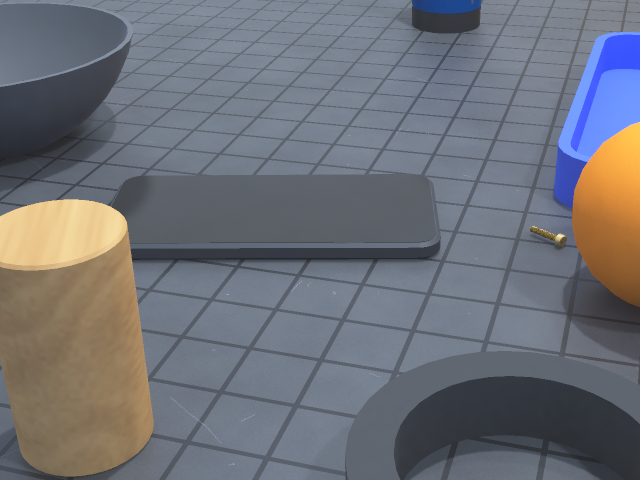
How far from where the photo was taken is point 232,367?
36.1cm

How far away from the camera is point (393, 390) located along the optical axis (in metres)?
0.307

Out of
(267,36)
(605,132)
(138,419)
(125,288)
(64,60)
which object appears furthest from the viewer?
(267,36)

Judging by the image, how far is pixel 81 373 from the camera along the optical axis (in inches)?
11.54

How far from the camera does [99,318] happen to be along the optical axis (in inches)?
11.37

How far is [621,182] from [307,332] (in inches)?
5.12

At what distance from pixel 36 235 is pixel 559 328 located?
7.89 inches

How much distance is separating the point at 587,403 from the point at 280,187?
215mm

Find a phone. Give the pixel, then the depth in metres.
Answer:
[280, 216], 0.451 metres

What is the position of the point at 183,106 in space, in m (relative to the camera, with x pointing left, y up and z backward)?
(0.084, 0.082, -0.605)

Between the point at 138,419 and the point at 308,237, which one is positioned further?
the point at 308,237

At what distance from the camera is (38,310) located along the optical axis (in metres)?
0.281

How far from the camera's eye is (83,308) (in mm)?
284

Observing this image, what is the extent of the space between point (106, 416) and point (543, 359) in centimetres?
14.1

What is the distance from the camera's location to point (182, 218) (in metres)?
0.452

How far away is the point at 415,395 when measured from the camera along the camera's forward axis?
305mm

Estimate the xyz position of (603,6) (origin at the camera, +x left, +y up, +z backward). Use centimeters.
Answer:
(-22.6, 18.6, -78.0)

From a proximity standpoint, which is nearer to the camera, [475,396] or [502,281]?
[475,396]
